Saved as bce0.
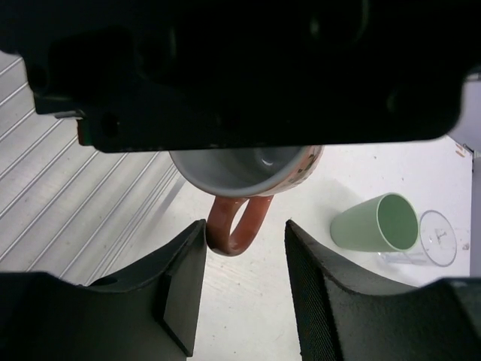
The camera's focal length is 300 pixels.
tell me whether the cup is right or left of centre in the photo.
Right
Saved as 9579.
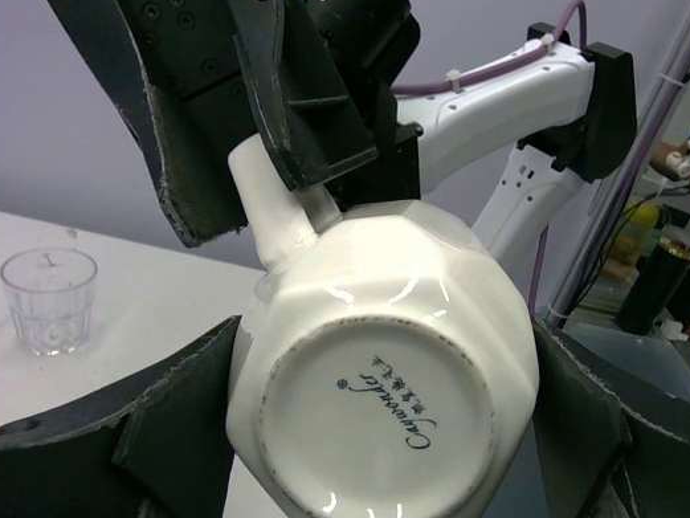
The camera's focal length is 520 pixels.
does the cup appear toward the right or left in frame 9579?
Left
